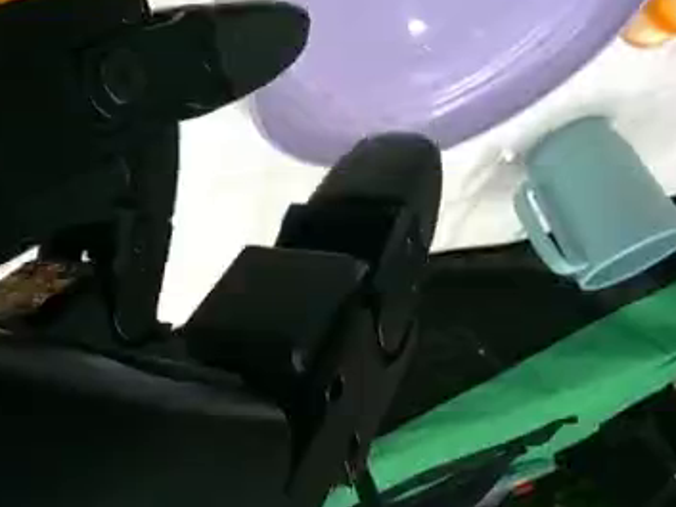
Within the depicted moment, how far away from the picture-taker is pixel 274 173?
401 mm

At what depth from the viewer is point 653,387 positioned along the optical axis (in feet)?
4.004

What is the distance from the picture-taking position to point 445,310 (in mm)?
903

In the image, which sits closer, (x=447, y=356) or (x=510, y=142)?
(x=510, y=142)

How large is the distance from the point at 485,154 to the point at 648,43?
12.6 cm

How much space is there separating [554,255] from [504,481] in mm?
1086

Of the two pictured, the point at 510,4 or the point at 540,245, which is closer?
the point at 510,4

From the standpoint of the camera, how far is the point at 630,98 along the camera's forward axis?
0.500 meters

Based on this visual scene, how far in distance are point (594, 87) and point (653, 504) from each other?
6.287 feet

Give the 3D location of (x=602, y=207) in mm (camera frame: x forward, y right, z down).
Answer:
(469, 163, -29)

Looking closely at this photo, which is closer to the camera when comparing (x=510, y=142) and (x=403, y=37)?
(x=403, y=37)

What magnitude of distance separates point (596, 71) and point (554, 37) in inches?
3.49

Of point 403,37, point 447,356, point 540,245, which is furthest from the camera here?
point 447,356

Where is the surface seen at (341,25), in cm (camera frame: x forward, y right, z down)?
(31.0, 0.1, -9.5)

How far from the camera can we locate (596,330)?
1.033m

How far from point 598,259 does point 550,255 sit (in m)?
0.029

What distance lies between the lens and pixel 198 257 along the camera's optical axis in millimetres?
459

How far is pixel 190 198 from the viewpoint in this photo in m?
0.392

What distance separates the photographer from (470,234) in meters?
0.601

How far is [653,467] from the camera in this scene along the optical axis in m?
2.110

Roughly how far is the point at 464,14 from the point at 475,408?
674mm

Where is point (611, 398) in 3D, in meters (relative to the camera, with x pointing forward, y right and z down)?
(1.161, 0.415, 0.221)

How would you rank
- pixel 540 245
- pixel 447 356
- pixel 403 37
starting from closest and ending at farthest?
pixel 403 37
pixel 540 245
pixel 447 356
